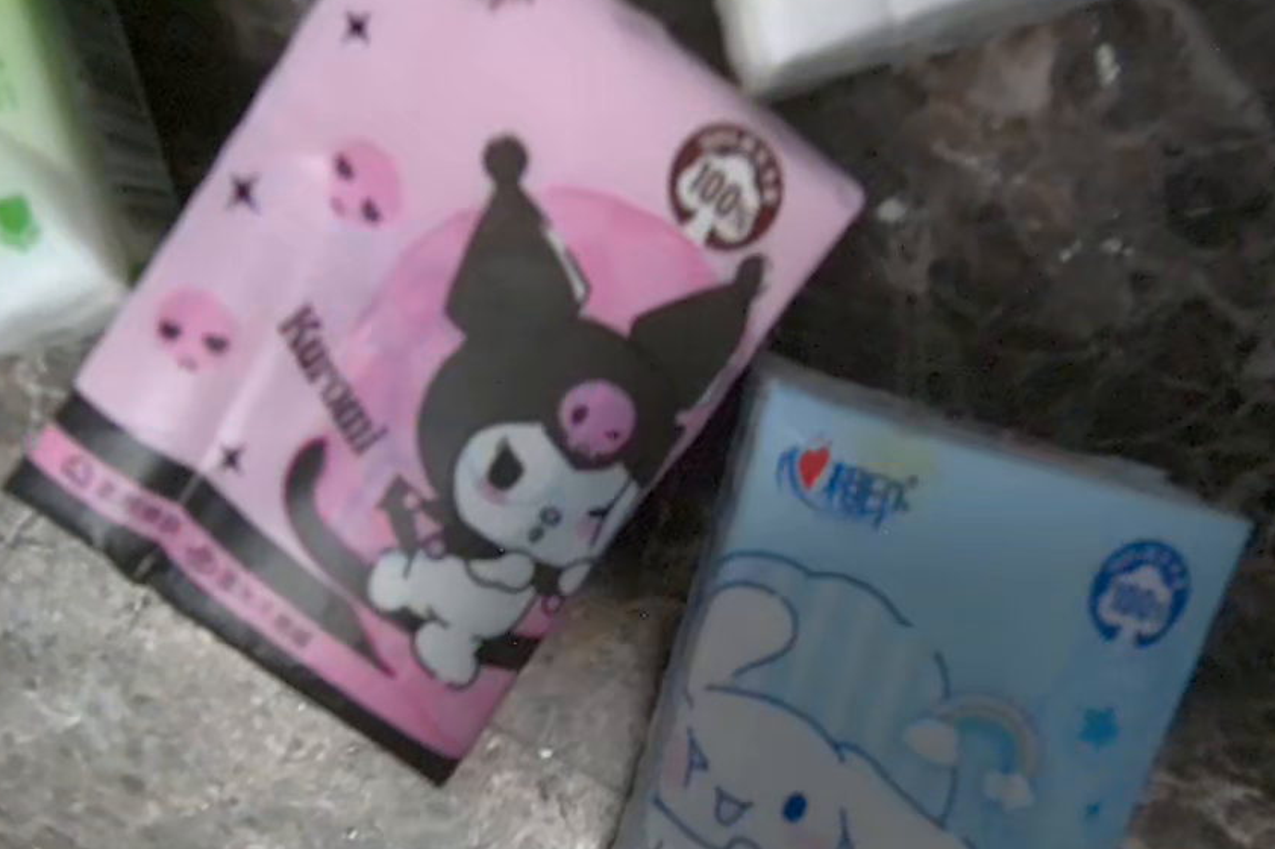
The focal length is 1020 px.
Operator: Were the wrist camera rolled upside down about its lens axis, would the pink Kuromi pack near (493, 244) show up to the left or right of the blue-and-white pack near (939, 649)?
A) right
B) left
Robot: A
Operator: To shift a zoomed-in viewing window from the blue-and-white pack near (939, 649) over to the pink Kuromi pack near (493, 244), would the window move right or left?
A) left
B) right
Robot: A
